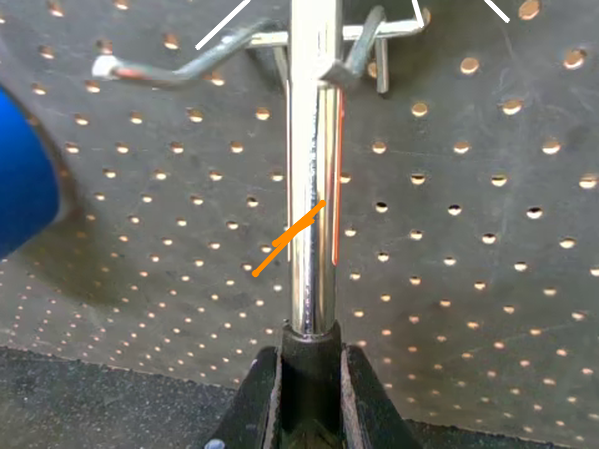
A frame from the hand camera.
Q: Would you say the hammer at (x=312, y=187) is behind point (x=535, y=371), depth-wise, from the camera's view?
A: Nope
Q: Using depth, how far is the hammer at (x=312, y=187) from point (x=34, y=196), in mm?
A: 172
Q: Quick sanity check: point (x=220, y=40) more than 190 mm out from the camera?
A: Nope
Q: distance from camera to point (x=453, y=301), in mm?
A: 182
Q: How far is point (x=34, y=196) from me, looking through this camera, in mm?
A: 193
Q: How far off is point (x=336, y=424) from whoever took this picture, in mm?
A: 91
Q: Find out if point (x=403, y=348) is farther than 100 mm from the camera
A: Yep
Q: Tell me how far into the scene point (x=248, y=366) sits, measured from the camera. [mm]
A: 269
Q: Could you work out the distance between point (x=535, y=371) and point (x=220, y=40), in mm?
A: 204
